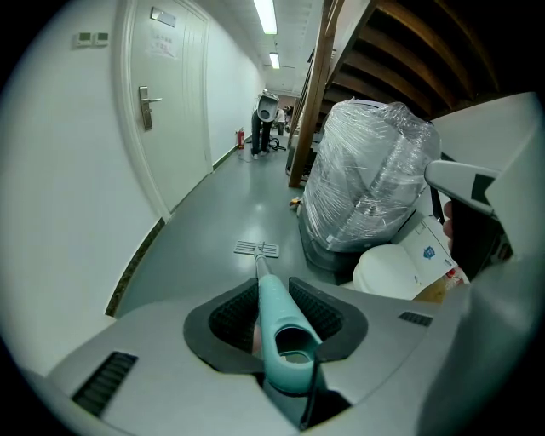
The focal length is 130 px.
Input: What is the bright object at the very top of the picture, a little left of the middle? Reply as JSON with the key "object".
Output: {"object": "ceiling light"}
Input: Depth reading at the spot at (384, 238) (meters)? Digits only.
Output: 0.77
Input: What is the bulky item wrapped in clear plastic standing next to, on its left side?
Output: It is standing next to a wooden post.
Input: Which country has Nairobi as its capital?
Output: Nairobi is the capital of Kenya.
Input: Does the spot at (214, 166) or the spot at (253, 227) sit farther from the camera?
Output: spot at (214, 166)
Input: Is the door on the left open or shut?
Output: Shut
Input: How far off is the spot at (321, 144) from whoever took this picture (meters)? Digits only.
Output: 0.98
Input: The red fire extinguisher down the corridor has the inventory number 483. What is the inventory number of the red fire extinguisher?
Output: 483
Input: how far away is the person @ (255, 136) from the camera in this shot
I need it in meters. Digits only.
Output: 2.48
